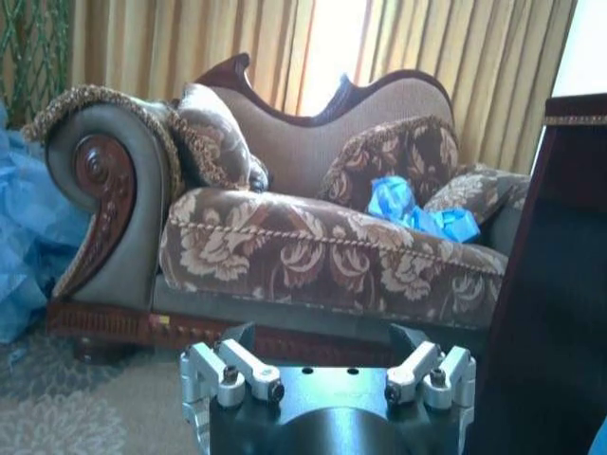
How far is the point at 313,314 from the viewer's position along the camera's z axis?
3.419 ft

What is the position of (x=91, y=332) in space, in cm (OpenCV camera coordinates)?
(-62.7, 22.2, 88.8)

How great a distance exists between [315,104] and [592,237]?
197.9cm

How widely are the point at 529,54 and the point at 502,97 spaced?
13.11 inches

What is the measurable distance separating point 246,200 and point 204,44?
62.87 inches

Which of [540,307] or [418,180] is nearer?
[540,307]

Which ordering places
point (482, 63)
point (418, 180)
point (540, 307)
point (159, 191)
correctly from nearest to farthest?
point (540, 307) → point (159, 191) → point (418, 180) → point (482, 63)

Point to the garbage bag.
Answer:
(410, 209)

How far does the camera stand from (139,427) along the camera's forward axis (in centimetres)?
80.9

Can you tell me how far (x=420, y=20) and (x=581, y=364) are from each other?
2.392m

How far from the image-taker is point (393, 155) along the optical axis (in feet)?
5.364

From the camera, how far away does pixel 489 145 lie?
284.5cm

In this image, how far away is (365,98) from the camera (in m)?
1.913

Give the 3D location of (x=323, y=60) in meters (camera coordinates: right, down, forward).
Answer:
(0.123, -0.969, 2.335)

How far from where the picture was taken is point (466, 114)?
2.750 meters

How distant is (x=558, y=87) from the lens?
7.758ft

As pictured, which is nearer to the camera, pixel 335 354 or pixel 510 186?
pixel 335 354

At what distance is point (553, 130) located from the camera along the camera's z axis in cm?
69.3
